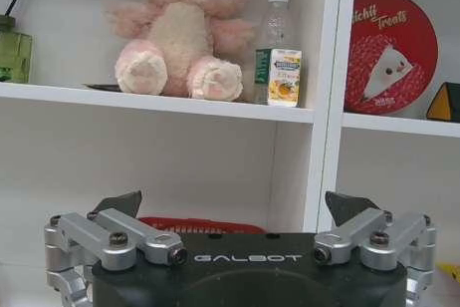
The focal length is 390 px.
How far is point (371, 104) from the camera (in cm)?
66.7
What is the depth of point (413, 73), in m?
0.667
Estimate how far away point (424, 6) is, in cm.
74.3
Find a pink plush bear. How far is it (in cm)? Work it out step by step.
Location: (185, 26)
Edges: (108, 13), (251, 25)
Apparent span = √((251 - 108)² + (25 - 13)²) = 144 px
Real span ≈ 22.6 cm
Depth = focal length · real span / apparent span = 390 · 22.6 / 144 = 61.2 cm
